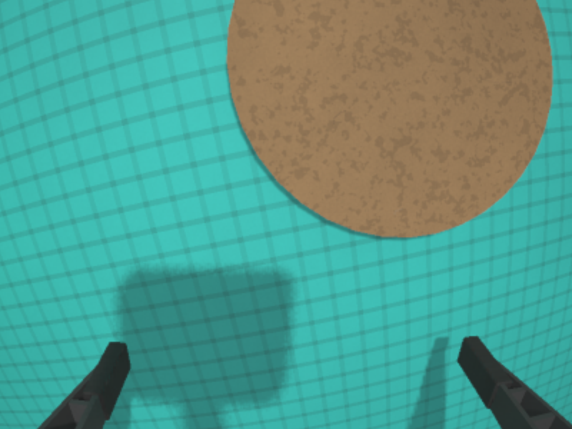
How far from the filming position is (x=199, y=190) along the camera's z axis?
11.6 centimetres

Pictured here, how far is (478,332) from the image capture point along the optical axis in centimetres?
14.0

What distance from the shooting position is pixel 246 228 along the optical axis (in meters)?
0.12

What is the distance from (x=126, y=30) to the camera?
0.329 feet

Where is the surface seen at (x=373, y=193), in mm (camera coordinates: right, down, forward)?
(25, -6, 116)

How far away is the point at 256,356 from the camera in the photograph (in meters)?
0.13

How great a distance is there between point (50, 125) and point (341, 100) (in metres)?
0.08

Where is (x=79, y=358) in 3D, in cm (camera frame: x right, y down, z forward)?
(-7.4, 5.2, 12.8)

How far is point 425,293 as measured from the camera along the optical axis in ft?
0.43

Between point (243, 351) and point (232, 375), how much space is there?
0.01 metres

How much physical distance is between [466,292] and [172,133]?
11.1 centimetres

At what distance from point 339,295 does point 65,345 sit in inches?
3.88

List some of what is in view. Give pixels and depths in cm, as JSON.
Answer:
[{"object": "coaster", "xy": [391, 92], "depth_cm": 10.8}]

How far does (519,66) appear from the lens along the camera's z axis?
4.29 inches

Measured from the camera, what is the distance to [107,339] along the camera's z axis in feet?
0.42
